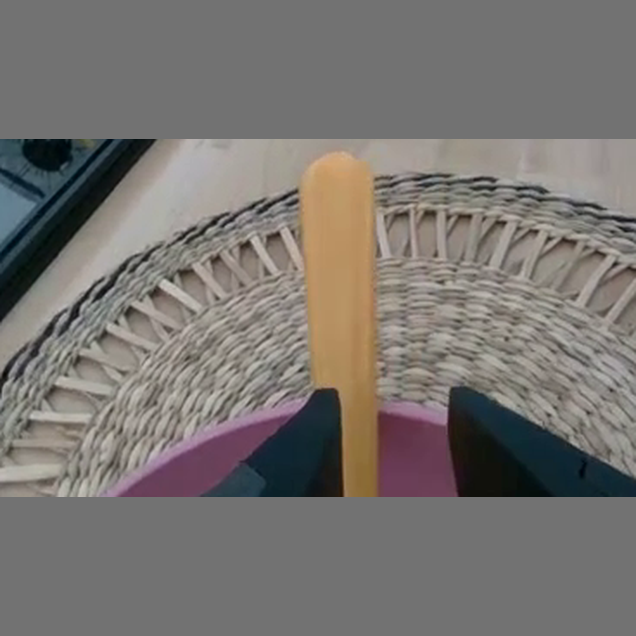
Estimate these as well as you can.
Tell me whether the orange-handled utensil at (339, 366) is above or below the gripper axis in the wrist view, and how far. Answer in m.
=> up 0.004 metres
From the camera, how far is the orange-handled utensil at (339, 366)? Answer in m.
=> approximately 0.118 metres
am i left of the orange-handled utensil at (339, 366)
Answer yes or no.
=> no
